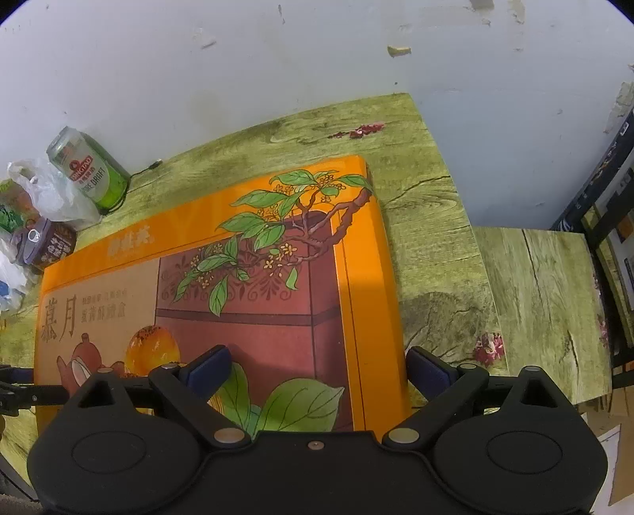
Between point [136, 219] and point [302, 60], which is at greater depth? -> Point [136, 219]
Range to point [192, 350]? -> ~13.6 cm
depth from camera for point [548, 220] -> ~60.7 cm
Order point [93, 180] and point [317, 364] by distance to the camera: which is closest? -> Point [317, 364]
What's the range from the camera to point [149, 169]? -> ~43.0 cm
